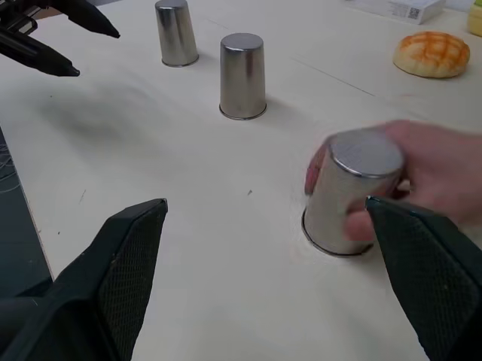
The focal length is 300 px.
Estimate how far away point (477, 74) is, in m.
0.409
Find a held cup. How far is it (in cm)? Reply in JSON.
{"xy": [351, 192], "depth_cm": 18.2}
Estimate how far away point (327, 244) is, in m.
0.219
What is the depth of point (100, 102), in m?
0.374
